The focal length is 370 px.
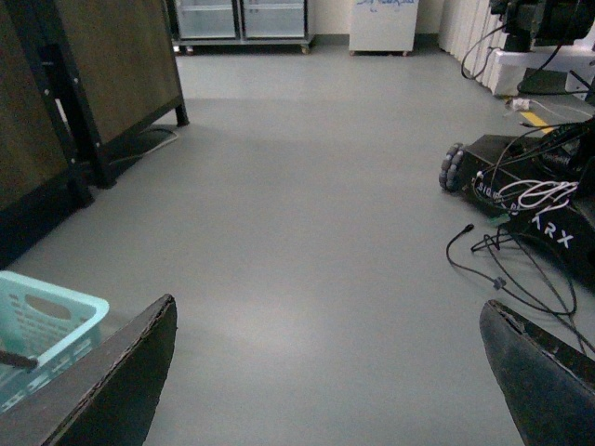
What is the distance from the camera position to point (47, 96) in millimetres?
1006

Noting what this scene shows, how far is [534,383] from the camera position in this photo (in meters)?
0.080

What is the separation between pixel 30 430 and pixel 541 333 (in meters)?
0.101

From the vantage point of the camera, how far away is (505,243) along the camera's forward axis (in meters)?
0.965

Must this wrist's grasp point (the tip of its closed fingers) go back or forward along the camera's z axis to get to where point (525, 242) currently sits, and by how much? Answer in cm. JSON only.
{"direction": "forward", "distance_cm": 85.2}

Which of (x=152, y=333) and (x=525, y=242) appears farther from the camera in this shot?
(x=525, y=242)

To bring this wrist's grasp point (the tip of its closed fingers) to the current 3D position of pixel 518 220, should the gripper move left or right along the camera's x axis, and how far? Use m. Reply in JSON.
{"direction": "right", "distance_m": 0.533}

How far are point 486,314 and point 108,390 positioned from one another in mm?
90

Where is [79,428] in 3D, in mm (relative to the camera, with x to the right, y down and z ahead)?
(-37, 34, 62)

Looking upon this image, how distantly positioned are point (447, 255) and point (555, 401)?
91.9 centimetres

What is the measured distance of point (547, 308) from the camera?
0.765m

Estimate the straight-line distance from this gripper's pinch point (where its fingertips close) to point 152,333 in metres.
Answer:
0.044

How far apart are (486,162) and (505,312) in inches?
39.56

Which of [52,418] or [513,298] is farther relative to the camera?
[513,298]

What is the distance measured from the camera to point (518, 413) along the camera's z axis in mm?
85

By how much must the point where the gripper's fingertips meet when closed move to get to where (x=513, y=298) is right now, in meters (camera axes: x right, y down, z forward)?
(0.458, 0.131, 0.692)

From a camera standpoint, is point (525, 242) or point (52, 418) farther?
point (525, 242)

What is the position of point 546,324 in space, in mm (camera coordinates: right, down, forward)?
(493, 193, 727)

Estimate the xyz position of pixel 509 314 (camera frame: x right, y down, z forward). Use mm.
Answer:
(52, 21, 89)

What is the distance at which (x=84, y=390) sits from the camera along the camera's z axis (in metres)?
0.065

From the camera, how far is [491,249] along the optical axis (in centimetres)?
94.2

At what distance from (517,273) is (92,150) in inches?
50.10

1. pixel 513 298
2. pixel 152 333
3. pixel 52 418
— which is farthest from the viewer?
pixel 513 298

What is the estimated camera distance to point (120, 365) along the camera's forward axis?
72 millimetres

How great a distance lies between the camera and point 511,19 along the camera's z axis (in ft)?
2.754

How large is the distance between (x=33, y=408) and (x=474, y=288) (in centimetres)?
89.4

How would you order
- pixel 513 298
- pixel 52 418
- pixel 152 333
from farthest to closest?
pixel 513 298
pixel 152 333
pixel 52 418
